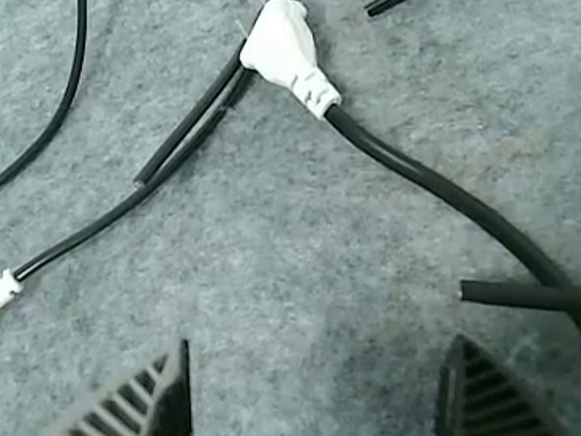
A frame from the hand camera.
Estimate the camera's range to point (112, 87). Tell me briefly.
Measured from the camera, point (112, 87) is 253 mm away.
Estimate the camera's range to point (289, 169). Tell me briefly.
Measured from the camera, point (289, 169) is 210 mm away.
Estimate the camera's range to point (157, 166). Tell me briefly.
Measured from the camera, point (157, 166) is 222 mm away.
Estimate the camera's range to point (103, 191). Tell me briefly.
Measured from the camera, point (103, 191) is 232 mm away.
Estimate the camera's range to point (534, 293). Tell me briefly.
Measured from the camera, point (534, 293) is 167 mm away.
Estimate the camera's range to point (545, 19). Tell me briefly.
Measured from the camera, point (545, 19) is 204 mm away.
